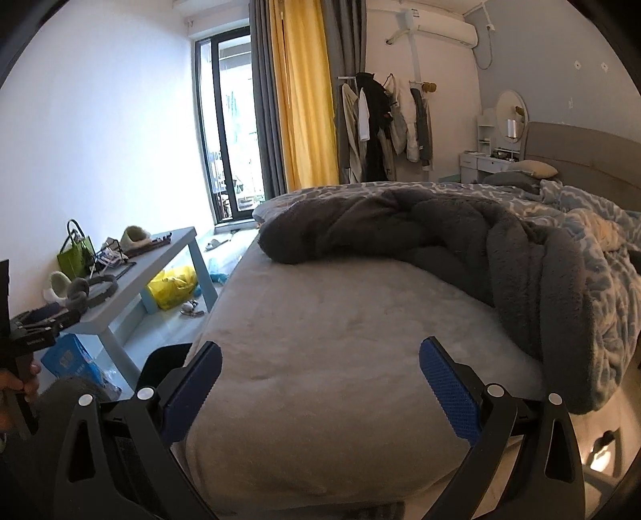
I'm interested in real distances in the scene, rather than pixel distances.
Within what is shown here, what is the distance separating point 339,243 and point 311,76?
193.2 centimetres

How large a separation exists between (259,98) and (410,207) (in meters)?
1.880

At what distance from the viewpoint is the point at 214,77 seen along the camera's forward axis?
5.822 feet

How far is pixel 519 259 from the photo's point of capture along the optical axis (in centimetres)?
29.8

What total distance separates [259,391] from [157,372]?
1.652 feet

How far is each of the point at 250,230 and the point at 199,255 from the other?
132.0cm

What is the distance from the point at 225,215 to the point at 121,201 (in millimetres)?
1536

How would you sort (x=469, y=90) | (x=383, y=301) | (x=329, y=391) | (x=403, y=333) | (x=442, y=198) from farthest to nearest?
(x=469, y=90) > (x=442, y=198) > (x=383, y=301) > (x=403, y=333) > (x=329, y=391)

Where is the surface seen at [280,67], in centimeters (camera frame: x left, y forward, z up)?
(34.6, 155.1, 173.8)

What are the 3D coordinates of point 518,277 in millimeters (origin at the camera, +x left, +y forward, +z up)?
(-298, 284, -10)

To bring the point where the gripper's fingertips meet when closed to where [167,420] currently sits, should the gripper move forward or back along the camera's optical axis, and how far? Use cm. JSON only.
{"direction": "back", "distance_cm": 7.2}

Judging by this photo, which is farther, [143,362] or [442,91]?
[442,91]

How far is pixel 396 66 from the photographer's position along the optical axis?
1648 mm

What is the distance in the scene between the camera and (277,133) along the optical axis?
1.847 meters

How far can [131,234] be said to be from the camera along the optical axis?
800 millimetres

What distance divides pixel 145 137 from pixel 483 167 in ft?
9.155

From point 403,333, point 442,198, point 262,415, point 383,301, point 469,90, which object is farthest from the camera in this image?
point 469,90

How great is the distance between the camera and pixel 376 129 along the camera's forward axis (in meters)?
1.688

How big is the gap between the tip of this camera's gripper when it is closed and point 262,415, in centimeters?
18.4

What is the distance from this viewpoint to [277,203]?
1.019 metres

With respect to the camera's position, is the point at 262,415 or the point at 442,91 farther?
the point at 442,91

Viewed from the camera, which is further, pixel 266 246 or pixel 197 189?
pixel 197 189

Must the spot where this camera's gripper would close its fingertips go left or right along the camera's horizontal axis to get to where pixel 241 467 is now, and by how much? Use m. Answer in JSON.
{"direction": "left", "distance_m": 0.085}

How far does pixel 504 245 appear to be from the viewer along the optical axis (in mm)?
341

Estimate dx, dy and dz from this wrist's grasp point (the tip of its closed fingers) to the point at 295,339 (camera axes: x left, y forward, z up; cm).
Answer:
(3.8, 22.3, -6.5)

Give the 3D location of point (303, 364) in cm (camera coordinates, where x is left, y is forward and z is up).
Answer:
(2.3, 30.7, -12.4)

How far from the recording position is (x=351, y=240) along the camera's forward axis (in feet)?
1.833
